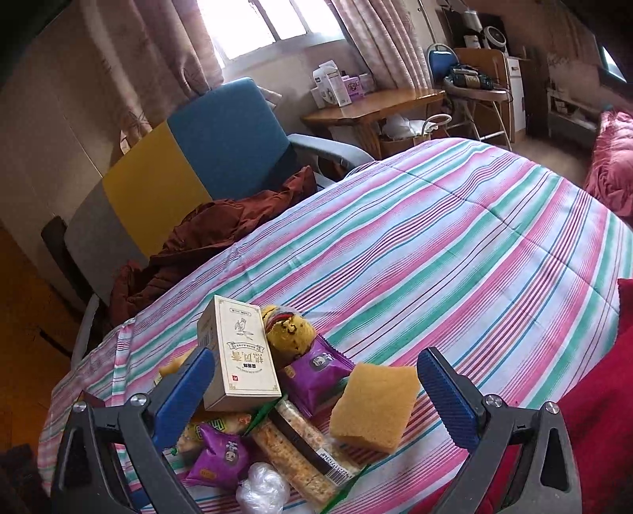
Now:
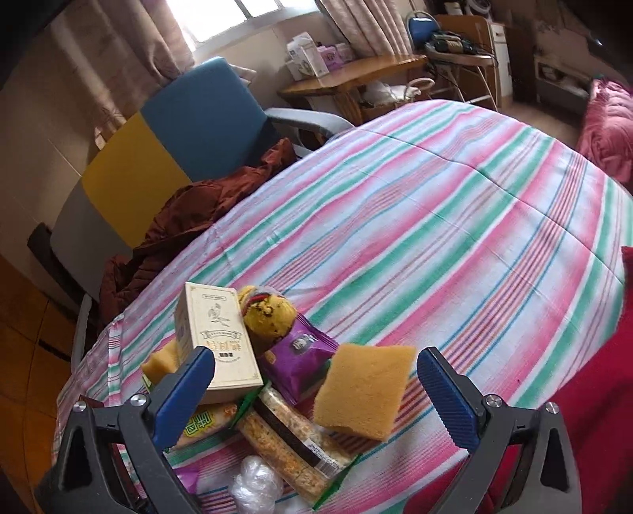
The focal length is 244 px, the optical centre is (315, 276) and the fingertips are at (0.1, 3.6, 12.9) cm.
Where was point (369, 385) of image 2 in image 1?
[381, 400]
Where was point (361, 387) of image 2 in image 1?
[374, 401]
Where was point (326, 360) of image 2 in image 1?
[341, 378]
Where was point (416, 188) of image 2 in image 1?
[431, 225]
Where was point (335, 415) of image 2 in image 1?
[349, 425]
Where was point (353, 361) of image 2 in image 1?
[367, 378]
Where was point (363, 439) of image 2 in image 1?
[372, 450]
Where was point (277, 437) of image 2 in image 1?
[291, 445]
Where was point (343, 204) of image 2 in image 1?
[362, 236]
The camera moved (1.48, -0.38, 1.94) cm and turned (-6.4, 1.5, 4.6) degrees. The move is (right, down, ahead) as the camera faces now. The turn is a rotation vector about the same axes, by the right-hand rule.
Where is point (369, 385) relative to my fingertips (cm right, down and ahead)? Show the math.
Match in image 1: (381, 400)
Lens distortion: too large to triangulate
Depth: about 14.2 cm
Right of the camera: about 3.5 cm
Down from the camera: about 6.9 cm
Offset = (right, down, depth) - fingertips = (3.5, 6.9, 14.2) - (0.1, 3.6, 12.9) = (3.4, 3.3, 1.3) cm
Between the fingers? no
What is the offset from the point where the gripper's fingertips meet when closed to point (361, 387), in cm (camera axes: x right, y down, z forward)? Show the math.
Match in image 1: (374, 401)
Lens distortion: too large to triangulate
Depth: about 14.3 cm
Right of the camera: about 3.0 cm
Down from the camera: about 7.1 cm
Offset = (right, down, depth) - fingertips = (3.0, 7.1, 14.3) - (0.1, 3.6, 12.9) = (2.9, 3.5, 1.4) cm
Between the fingers? no
